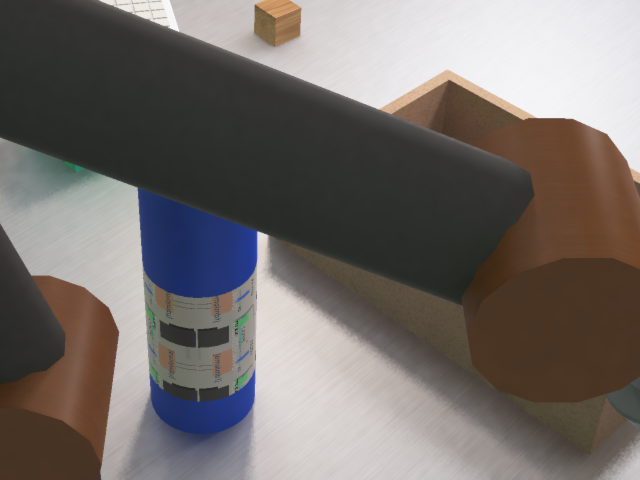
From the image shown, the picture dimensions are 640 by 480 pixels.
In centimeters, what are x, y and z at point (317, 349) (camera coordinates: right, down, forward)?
(-0.2, 9.7, 112.6)

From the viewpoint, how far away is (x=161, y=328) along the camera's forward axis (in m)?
0.981

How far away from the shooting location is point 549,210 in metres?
0.629

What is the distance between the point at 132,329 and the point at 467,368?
29.8 cm

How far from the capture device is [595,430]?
1.030 m

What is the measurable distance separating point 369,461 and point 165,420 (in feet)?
0.563

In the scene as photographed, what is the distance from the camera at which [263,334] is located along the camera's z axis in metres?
1.137

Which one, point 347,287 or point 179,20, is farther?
point 179,20

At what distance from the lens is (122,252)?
3.972ft

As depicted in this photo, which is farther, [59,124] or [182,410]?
[182,410]

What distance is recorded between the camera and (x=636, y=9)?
159.4cm

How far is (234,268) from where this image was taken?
0.940m

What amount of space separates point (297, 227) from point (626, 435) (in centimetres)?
54.0

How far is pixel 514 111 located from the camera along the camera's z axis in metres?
1.284

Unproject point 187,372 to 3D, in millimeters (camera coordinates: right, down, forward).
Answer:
(-104, 104, 1000)

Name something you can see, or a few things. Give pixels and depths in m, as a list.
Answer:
- cube [277, 21]: 1.472 m

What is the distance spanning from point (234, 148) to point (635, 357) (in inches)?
9.05

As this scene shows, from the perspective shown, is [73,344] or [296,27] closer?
[73,344]
